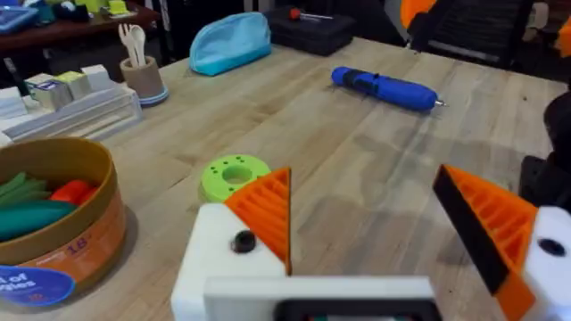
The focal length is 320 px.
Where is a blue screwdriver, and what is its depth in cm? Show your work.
Position in the image: (401, 93)
Endpoints: (334, 70), (441, 106)
Size in the image = √((441 − 334)² + (106 − 70)²) = 113 px
True size ≈ 21.9 cm
Depth = focal length × true size / size in the image = 320 × 21.9 / 113 = 62.0 cm
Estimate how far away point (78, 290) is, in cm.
28.8
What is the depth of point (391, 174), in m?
0.454
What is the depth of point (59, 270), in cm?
26.1
